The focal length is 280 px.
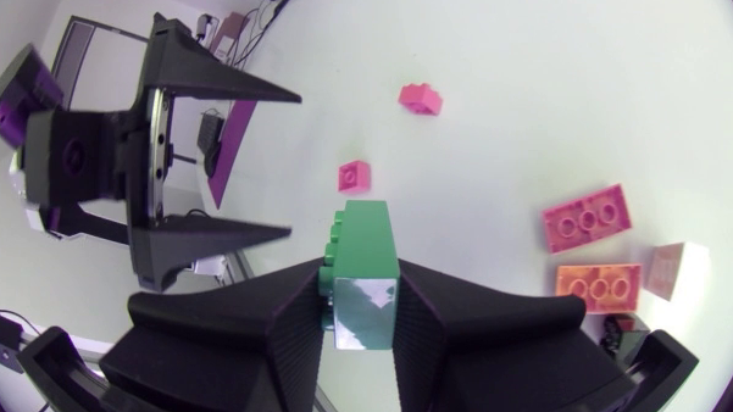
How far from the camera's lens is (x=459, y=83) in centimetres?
24.9

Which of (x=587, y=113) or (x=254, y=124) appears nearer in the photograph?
(x=587, y=113)

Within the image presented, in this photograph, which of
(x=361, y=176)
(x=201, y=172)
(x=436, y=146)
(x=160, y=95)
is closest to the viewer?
(x=160, y=95)

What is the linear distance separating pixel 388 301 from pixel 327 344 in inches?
10.41

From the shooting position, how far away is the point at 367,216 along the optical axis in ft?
0.46

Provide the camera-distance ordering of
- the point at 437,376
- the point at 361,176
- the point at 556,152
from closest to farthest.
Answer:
the point at 437,376
the point at 556,152
the point at 361,176

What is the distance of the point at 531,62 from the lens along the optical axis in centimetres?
19.5

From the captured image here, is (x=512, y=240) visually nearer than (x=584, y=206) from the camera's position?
No

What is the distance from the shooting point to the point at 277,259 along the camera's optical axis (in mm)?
426

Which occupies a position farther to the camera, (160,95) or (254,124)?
(254,124)

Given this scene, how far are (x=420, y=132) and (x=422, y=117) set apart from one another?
1.7 cm

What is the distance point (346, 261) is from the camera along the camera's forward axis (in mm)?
102

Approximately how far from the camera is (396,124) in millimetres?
298

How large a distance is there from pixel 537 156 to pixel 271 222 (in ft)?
1.34

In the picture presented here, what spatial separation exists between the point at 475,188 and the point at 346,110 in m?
0.22

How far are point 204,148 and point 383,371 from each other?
107.2 cm

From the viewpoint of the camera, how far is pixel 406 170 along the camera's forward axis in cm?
27.8

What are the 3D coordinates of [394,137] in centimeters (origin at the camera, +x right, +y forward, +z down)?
(3.1, 29.7, -7.5)

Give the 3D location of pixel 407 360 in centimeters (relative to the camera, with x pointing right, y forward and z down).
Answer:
(1.3, 7.9, 5.0)

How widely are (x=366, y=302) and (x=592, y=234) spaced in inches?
6.00

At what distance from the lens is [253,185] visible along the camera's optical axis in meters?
0.55

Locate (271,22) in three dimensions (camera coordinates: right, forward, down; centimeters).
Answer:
(-34.2, 79.7, -65.5)

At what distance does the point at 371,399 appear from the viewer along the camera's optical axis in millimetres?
251
